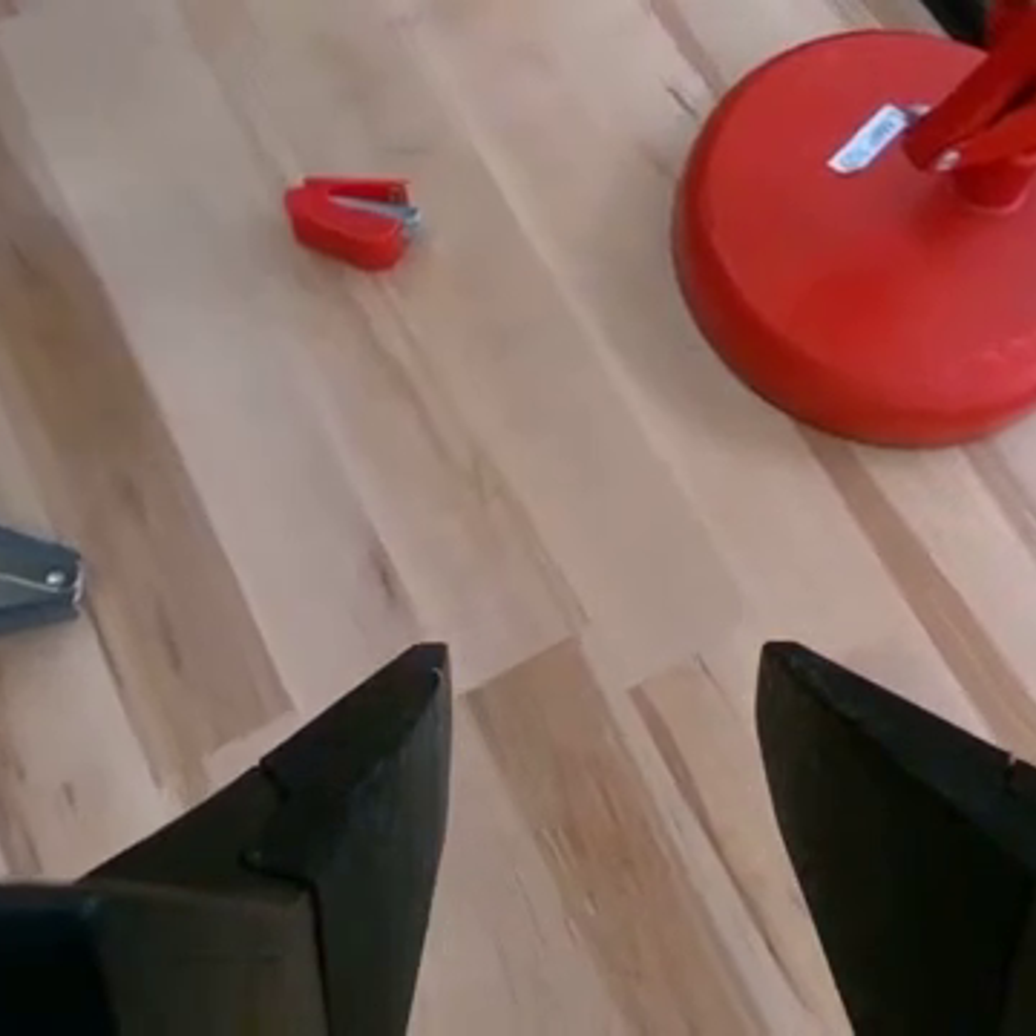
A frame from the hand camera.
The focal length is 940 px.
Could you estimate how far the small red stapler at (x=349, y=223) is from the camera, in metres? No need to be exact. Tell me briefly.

From the viewpoint of this photo, the small red stapler at (x=349, y=223) is 0.30 metres away.

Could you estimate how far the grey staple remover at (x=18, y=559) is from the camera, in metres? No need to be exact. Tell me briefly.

From the viewpoint of this photo, the grey staple remover at (x=18, y=559) is 0.27 metres away.

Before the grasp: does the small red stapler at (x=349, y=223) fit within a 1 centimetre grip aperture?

no

